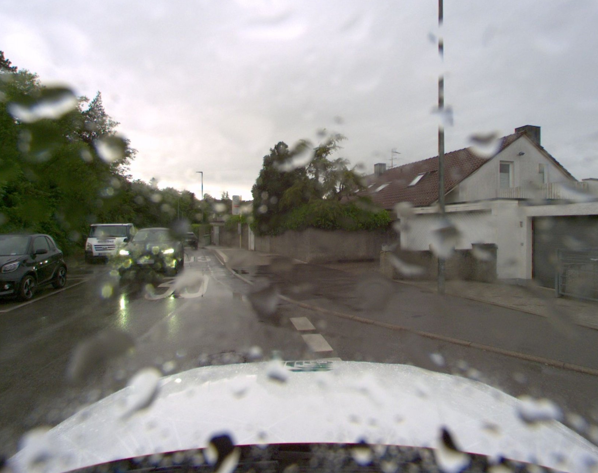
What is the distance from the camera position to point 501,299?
7134mm

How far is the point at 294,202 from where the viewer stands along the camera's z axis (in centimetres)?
1673

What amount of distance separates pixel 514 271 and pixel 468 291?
4.23 meters

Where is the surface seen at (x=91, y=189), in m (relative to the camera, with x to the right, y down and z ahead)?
(-11.72, -2.65, 20.25)

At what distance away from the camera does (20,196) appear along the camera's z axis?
14411 millimetres

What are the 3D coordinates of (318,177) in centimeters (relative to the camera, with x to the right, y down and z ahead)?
(90, -265, 1619)

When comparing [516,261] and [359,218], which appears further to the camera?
[359,218]

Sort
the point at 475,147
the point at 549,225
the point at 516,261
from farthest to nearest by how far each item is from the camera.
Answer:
the point at 475,147, the point at 516,261, the point at 549,225

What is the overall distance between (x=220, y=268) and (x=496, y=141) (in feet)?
53.9

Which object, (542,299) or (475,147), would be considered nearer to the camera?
(542,299)

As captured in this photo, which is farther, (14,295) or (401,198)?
(401,198)

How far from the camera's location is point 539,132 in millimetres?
18804

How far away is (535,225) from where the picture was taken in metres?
11.2

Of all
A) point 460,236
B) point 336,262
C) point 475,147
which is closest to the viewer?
point 460,236

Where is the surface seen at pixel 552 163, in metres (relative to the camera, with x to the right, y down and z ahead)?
(13.64, -3.85, 19.06)

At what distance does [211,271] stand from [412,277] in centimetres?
697

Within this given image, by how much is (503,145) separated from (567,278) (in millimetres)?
12164

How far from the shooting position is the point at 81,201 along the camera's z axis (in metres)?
21.5

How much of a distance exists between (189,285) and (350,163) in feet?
31.9

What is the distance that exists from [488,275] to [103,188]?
1991cm

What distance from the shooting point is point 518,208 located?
11.4 metres

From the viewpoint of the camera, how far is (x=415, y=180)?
2132cm

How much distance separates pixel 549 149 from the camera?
1867cm
